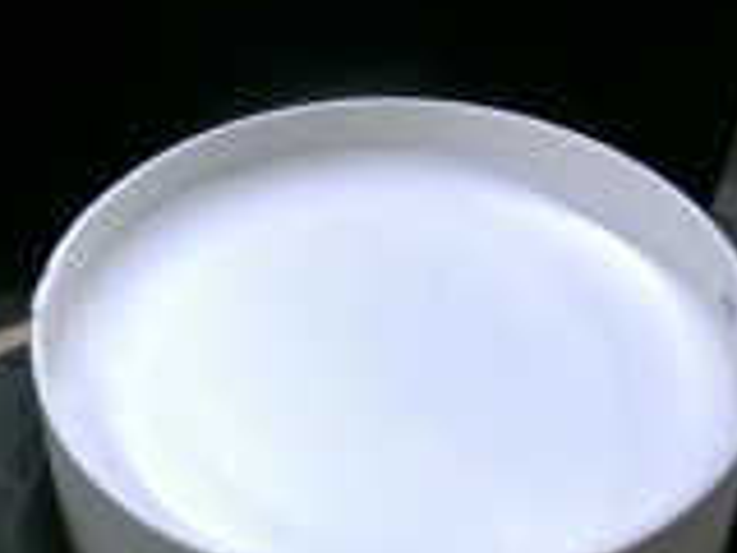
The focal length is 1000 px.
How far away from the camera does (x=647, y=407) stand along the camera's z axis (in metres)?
0.08

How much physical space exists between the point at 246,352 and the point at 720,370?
3.7 centimetres

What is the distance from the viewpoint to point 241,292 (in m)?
0.09

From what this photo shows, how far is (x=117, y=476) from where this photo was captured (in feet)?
0.23

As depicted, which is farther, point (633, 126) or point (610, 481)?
point (633, 126)

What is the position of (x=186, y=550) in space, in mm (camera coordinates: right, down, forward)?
(-12, 17, 62)

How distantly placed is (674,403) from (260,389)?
1.25 inches

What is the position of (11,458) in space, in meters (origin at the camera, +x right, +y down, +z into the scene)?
(-0.028, 0.014, 0.075)

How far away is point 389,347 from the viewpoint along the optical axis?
0.269 ft

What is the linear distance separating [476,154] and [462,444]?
33 millimetres

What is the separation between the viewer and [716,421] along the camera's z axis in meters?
0.08

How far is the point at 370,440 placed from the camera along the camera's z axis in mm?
75

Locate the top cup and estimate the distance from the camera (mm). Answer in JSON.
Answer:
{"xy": [398, 481], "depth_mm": 73}

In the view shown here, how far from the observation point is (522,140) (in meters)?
0.10

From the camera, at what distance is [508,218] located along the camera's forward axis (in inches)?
3.67
